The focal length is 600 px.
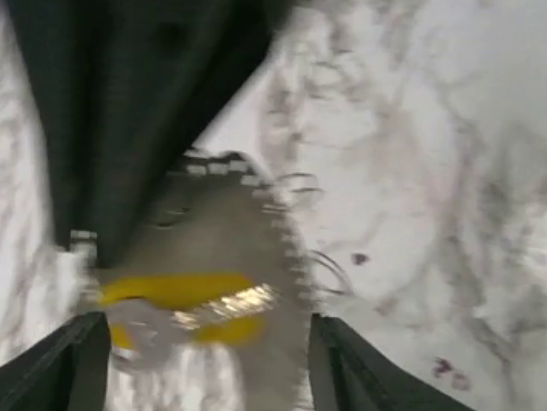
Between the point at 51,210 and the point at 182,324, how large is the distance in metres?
0.05

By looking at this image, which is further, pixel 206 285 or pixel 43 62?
pixel 206 285

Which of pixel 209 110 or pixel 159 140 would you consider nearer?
pixel 159 140

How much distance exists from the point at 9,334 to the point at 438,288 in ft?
1.36

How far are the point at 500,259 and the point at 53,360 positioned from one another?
25.0cm

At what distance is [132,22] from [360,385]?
74mm

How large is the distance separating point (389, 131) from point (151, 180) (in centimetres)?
24.3

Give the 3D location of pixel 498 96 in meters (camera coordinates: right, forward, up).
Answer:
(0.120, 0.336, 0.058)

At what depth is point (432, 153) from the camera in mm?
347

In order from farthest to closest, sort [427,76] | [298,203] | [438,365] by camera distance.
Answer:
[298,203] > [427,76] > [438,365]

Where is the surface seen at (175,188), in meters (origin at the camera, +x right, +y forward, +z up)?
(-0.027, 0.167, 0.005)

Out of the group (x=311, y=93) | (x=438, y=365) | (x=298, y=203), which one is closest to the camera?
(x=438, y=365)

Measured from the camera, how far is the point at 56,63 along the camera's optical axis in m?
0.12

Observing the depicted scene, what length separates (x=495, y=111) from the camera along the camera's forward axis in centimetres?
33.4

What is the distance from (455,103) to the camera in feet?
1.15

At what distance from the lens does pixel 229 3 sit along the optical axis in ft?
0.33

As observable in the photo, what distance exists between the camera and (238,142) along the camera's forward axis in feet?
1.46

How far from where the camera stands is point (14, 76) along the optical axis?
72.9 centimetres

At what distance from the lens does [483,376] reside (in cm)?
28.7

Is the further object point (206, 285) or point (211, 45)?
point (206, 285)

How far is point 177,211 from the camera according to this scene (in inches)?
6.61

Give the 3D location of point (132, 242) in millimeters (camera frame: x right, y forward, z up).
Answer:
(-39, 166, -10)

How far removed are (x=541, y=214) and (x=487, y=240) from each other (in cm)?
2.8
